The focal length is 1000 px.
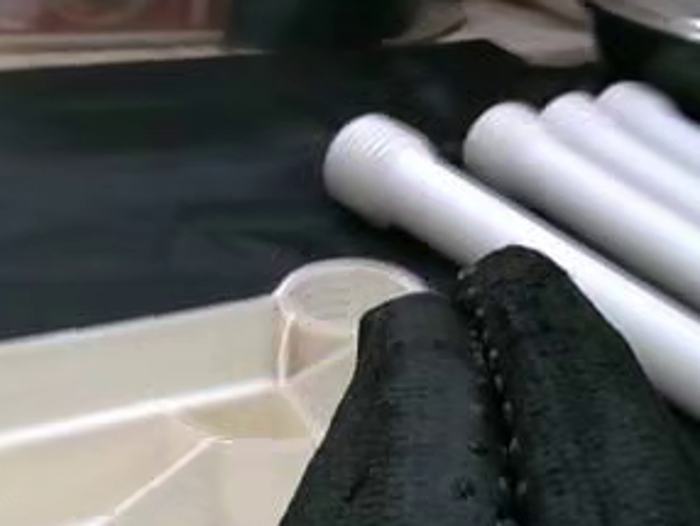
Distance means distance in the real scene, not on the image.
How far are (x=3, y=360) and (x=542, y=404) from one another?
26.1 centimetres

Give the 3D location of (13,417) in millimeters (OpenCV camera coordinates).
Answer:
(-97, 44, 291)

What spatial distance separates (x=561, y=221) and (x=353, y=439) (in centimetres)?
41.8

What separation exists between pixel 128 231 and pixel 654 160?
10.14 inches

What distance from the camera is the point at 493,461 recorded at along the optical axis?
0.220ft

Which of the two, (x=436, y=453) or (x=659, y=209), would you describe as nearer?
(x=436, y=453)

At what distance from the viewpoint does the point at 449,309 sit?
0.094m

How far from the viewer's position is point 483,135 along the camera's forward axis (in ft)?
1.683

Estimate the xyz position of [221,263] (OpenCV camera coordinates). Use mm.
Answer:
(-54, 0, 423)

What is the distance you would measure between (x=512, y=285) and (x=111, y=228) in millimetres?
380

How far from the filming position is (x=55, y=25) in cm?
72.1

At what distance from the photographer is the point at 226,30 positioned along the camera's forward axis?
754 mm

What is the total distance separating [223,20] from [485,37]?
0.219 meters

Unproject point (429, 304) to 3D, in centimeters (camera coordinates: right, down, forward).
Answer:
(0.8, 0.4, 9.4)

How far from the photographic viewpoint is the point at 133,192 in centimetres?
49.1

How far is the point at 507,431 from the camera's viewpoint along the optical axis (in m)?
0.071

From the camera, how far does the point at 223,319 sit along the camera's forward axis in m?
0.330

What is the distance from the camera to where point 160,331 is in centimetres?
32.1

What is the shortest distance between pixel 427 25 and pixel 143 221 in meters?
0.452
